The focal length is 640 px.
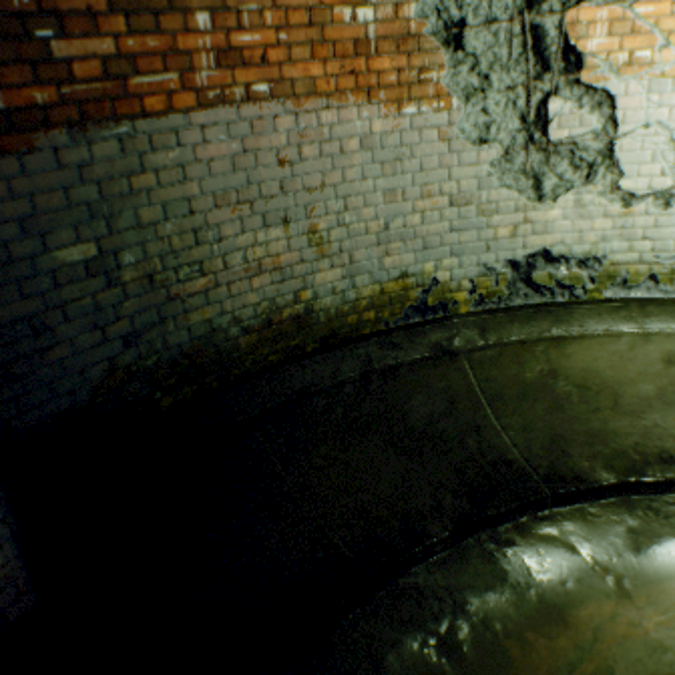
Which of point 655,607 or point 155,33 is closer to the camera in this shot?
point 655,607

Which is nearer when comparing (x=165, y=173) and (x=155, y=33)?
(x=155, y=33)

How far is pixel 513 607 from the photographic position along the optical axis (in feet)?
10.4

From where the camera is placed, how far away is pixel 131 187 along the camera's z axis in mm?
3511

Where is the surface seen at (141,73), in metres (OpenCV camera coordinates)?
(-0.98, -1.33, 3.38)

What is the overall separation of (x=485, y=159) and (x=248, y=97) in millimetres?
1708

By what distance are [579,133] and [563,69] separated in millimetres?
441

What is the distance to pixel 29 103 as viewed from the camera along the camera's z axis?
120 inches

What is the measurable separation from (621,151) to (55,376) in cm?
394

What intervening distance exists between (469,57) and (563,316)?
2002 millimetres

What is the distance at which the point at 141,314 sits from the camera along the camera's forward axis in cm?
372

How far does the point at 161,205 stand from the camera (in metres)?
3.64

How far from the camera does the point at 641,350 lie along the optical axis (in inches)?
186

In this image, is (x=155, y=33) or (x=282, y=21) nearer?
(x=155, y=33)

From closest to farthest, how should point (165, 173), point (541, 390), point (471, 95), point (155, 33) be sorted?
point (155, 33) < point (165, 173) < point (471, 95) < point (541, 390)

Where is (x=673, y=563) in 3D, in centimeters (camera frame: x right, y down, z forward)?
(181, 122, 331)

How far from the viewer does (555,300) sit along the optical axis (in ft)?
16.3

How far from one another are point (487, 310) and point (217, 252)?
7.06 feet

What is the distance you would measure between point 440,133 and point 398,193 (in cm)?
49

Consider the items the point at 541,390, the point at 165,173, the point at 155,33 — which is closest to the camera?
the point at 155,33

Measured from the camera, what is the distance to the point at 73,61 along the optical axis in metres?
3.14

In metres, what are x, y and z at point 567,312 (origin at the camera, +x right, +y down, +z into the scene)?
(1.79, -0.19, 4.88)

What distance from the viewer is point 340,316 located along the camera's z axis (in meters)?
4.59
